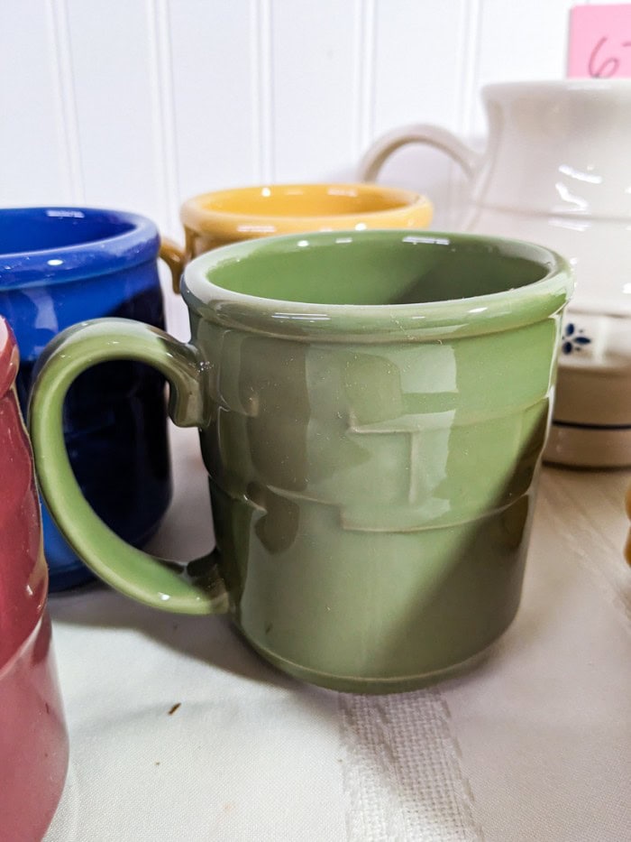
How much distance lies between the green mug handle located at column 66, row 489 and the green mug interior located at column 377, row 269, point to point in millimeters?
106
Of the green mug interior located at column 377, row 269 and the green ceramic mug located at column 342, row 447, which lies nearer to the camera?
green ceramic mug
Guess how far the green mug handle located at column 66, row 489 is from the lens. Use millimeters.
279
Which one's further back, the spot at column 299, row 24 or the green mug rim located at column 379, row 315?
spot at column 299, row 24
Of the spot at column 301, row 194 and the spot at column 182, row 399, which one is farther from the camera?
spot at column 301, row 194
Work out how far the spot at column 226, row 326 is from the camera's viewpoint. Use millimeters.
261
